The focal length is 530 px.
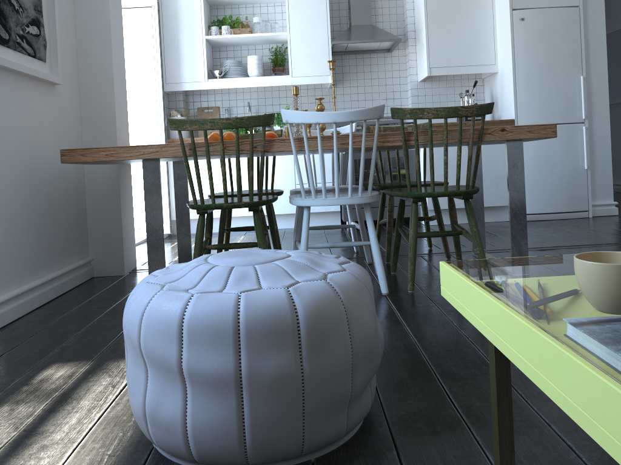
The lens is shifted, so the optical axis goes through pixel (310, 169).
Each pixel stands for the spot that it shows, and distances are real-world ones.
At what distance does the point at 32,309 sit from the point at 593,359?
321 inches

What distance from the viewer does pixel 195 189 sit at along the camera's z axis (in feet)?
15.9

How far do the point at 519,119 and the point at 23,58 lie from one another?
3736 mm

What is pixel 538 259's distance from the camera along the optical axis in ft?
14.5

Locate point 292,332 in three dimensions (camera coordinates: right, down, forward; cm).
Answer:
(-4, 31, 102)

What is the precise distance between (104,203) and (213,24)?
2.78m

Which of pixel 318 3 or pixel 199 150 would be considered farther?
pixel 318 3

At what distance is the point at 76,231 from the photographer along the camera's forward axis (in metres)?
2.94

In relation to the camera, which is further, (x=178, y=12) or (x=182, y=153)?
(x=178, y=12)

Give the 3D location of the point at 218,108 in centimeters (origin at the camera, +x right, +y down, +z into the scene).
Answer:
(-92, -61, 534)

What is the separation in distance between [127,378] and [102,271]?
2.10 meters

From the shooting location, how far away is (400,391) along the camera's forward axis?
1382mm

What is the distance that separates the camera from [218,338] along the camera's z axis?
101 centimetres

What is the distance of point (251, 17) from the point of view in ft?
17.5

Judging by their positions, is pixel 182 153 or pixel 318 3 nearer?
pixel 182 153

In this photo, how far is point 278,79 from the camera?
4.98 meters

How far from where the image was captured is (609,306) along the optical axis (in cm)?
63

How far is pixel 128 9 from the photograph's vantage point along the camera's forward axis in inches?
575

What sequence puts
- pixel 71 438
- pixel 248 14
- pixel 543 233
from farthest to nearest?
1. pixel 248 14
2. pixel 543 233
3. pixel 71 438

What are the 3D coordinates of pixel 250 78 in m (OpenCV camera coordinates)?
(-0.56, -0.84, 4.98)

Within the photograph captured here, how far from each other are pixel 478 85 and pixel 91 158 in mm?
3962

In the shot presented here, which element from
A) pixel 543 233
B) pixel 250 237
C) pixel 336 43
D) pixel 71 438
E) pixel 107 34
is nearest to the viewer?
pixel 71 438

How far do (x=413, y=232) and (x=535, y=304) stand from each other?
18.8ft
